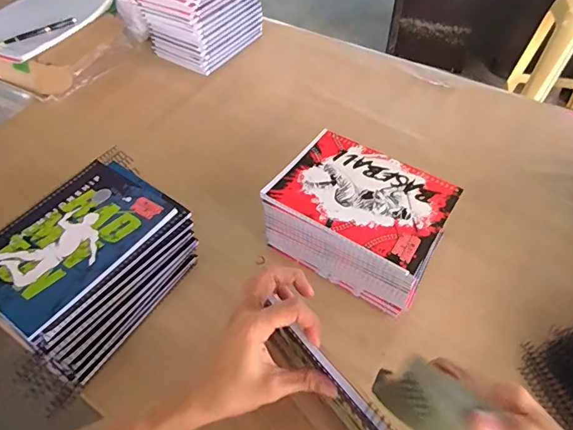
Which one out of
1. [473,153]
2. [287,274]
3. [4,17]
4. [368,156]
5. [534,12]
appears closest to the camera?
[287,274]

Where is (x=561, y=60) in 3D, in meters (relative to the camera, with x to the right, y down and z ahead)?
(1.222, -0.688, 1.834)

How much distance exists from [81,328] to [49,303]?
0.05m

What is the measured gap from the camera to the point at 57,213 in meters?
0.54

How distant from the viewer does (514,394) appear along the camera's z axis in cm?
30.6

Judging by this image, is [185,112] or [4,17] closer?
[185,112]

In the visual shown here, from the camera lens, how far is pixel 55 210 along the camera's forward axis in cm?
54.3

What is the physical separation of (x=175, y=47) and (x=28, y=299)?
684 mm

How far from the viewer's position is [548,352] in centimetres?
52.1

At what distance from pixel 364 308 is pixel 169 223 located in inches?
10.81

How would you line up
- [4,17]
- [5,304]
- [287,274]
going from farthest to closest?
[4,17] > [5,304] > [287,274]

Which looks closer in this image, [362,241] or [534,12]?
[362,241]

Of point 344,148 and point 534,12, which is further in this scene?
point 534,12

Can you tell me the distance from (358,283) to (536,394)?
0.770 feet

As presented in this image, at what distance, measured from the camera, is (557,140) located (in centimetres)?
77.8

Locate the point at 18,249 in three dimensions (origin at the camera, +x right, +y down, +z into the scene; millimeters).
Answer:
(-315, 40, 508)

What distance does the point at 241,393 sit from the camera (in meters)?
0.36

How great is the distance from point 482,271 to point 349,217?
0.750 ft

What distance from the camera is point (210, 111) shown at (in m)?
0.85

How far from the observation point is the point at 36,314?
0.46 meters

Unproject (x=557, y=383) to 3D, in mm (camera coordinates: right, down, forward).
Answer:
(312, 192, 501)

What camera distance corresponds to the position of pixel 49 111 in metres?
0.86

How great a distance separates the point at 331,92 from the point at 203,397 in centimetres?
66.8
